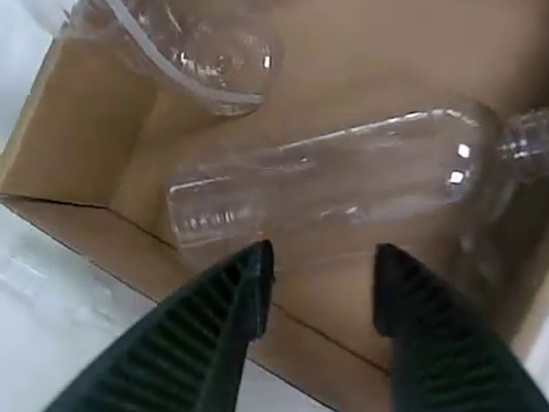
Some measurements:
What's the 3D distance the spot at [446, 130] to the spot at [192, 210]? About 9.7cm.
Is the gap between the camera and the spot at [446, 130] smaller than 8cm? No.
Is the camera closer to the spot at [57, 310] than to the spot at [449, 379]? No.
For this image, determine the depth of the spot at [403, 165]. About 20.0cm.
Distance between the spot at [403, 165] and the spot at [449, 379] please About 11.4cm.
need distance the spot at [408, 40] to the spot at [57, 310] About 18.0cm.
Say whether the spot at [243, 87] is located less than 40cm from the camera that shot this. Yes.
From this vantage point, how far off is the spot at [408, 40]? About 20.6cm.
